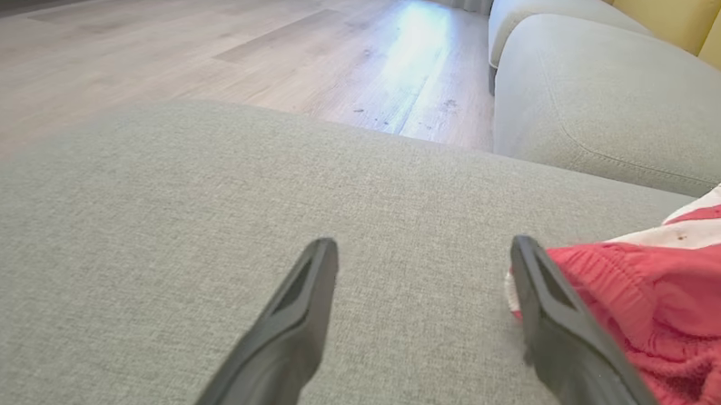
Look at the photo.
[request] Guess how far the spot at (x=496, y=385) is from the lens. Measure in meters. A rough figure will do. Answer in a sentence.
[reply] By my estimate, the spot at (x=496, y=385) is 0.17 m from the camera.
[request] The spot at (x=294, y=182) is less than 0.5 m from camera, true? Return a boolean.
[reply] True
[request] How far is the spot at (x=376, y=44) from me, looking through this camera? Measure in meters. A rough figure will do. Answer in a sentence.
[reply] The spot at (x=376, y=44) lies at roughly 2.08 m from the camera.
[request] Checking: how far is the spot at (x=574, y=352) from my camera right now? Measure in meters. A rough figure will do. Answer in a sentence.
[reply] From the viewpoint of this photo, the spot at (x=574, y=352) is 0.07 m away.
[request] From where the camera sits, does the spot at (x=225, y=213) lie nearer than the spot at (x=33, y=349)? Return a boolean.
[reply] False
